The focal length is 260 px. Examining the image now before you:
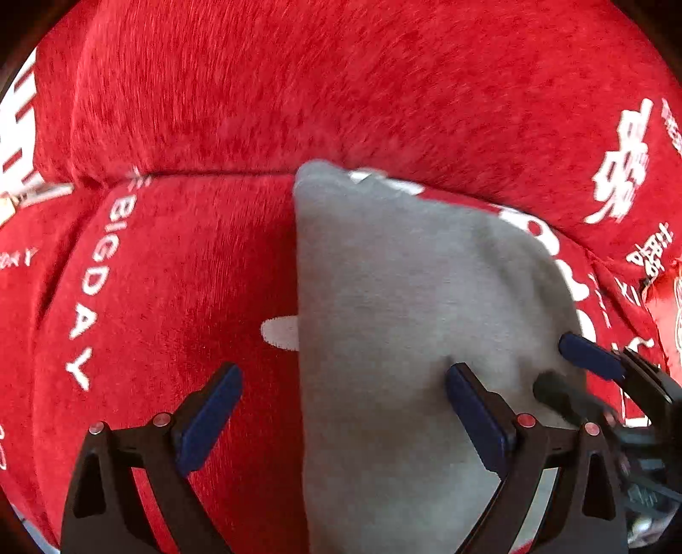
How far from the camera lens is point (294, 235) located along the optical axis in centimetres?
19.7

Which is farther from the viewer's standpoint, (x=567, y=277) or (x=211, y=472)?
(x=567, y=277)

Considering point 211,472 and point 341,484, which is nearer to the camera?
point 341,484

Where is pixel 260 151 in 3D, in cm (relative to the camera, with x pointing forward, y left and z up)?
(18.8, 6.7, 11.4)

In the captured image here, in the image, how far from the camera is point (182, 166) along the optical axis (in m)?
0.190

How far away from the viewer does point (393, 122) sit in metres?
0.164

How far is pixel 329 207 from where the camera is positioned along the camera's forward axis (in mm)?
161

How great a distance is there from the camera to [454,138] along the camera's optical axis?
0.171 meters

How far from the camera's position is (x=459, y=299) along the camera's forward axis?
0.465 feet

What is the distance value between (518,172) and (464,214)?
84mm

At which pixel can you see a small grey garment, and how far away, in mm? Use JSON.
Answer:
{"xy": [409, 324], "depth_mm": 127}

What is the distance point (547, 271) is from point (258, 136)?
0.822ft

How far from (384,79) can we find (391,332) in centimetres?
16.1

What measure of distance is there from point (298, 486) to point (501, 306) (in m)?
0.164

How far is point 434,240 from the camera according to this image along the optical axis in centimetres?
16.6

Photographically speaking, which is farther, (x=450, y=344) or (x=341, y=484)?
(x=450, y=344)

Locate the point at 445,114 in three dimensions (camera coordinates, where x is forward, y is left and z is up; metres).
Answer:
(0.153, -0.076, 0.130)

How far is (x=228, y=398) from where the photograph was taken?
9.6cm
